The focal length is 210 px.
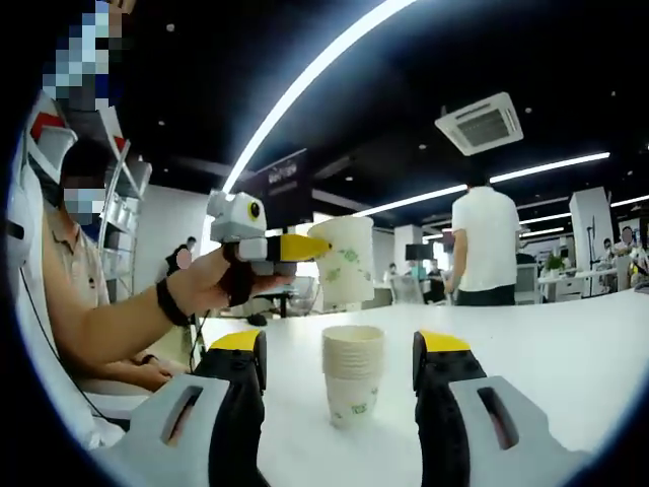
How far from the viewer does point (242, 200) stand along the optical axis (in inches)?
10.78

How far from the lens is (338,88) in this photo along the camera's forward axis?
2.002 meters

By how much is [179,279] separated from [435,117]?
2904 millimetres

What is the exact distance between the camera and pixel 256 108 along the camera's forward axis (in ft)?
7.464

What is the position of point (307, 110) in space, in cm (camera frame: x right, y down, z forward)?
(-35.8, -159.2, 236.1)

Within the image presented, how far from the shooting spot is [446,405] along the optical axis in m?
0.049

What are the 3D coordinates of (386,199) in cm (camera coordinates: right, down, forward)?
(117.5, -86.1, 484.6)

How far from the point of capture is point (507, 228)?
1017 mm

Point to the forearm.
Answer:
(111, 325)

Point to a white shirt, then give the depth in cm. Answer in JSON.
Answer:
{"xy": [486, 244], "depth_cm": 106.3}

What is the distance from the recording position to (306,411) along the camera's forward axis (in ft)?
0.728

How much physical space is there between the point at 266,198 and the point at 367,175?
3.037 meters

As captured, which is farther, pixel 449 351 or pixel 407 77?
pixel 407 77

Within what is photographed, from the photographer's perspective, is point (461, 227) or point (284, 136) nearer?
point (461, 227)

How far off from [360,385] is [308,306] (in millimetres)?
3093

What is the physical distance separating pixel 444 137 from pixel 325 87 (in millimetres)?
1766

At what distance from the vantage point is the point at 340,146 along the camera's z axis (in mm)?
3090

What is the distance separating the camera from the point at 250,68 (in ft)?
5.377

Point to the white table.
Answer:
[548,355]

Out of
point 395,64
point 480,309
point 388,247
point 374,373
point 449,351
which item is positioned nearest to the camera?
point 449,351
